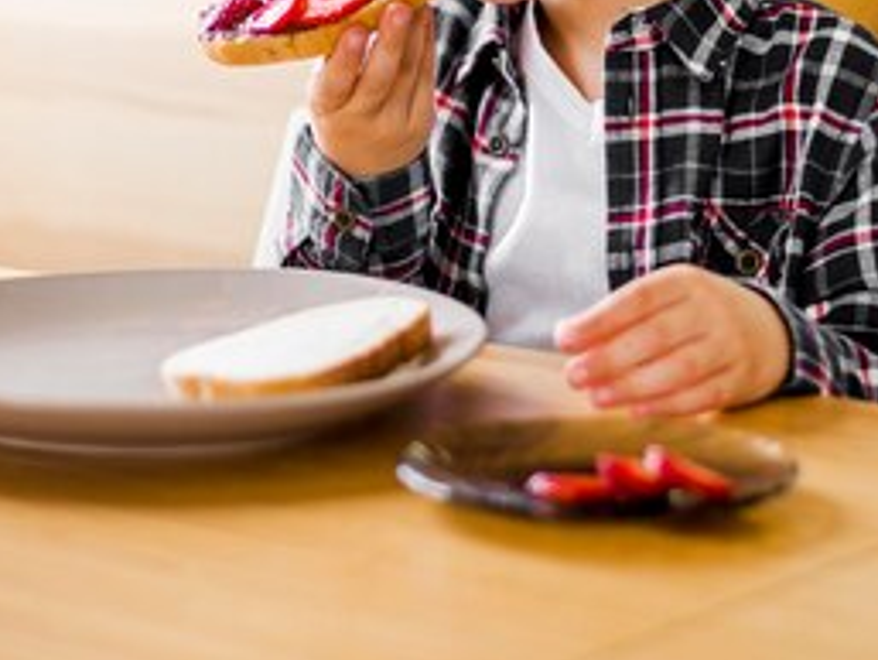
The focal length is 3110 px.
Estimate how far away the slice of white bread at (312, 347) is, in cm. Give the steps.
Endpoints: (160, 376), (433, 326)
Physical size ≈ 11.5 cm
Size in the image = √((433 − 160)² + (376 − 326)²) = 278 px
Depth = focal length × physical size / size in the image = 3110 × 11.5 / 278 = 128.7 cm
